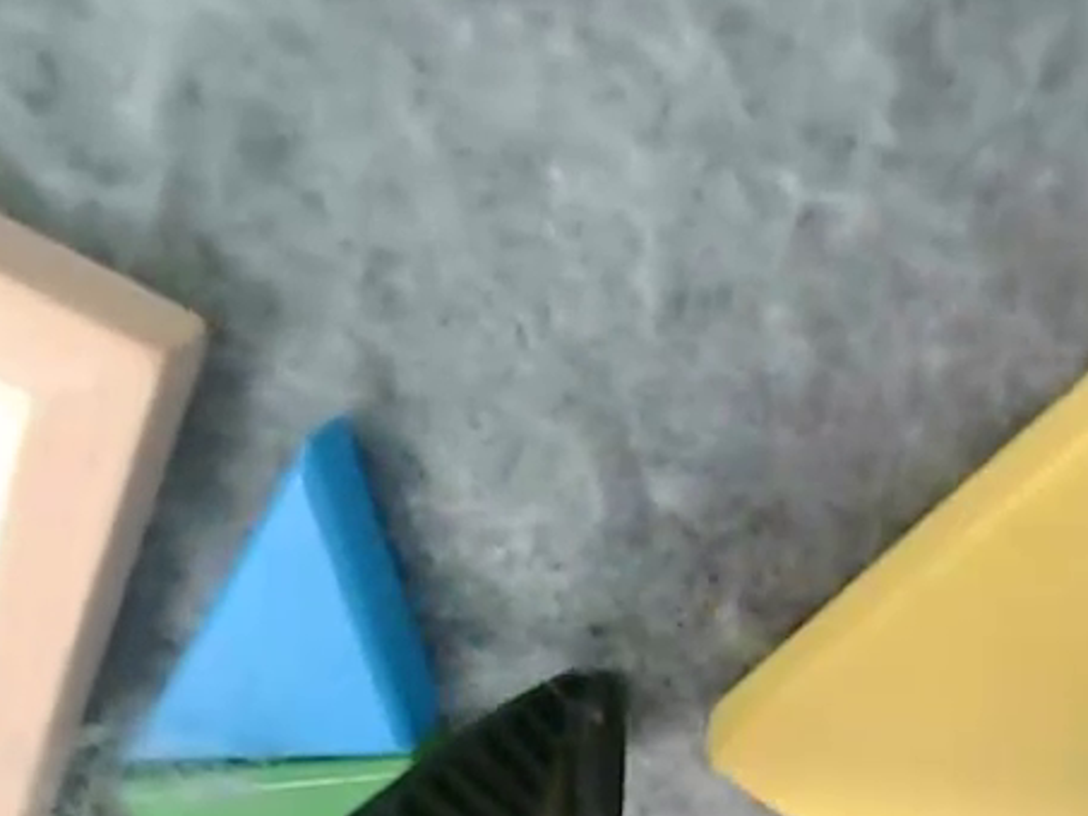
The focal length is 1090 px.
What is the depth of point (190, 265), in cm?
9.5
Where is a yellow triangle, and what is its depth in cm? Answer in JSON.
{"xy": [985, 721], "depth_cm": 10.3}
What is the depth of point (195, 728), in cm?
11.3
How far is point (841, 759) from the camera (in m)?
0.107
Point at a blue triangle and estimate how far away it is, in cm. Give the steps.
Pixel: (301, 666)
Edges: (226, 585), (432, 702)
Size in the image = sqrt((432 - 226)**2 + (702 - 585)**2) = 237 px
Real size ~ 2.4 cm
Depth = focal length * real size / size in the image = 1090 * 2.4 / 237 = 11.0 cm
